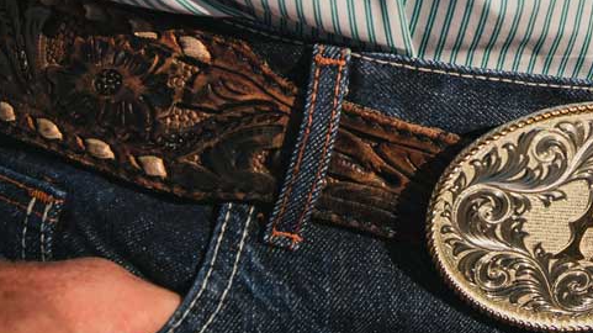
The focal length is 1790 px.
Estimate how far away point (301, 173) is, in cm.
53.0
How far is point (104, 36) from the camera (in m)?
0.54
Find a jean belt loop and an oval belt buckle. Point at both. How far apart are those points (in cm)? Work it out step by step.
Jean belt loop: at (311, 144), depth ≈ 52.8 cm
Oval belt buckle: at (589, 213), depth ≈ 54.5 cm
Offset in the image plane ≈ 8.6 cm
Depth offset = 54.5 − 52.8 = 1.7 cm
Straight-line distance = √(offset in the image plane² + depth offset²) = √(8.6² + 1.7²) = 8.8 cm
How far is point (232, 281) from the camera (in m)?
0.54
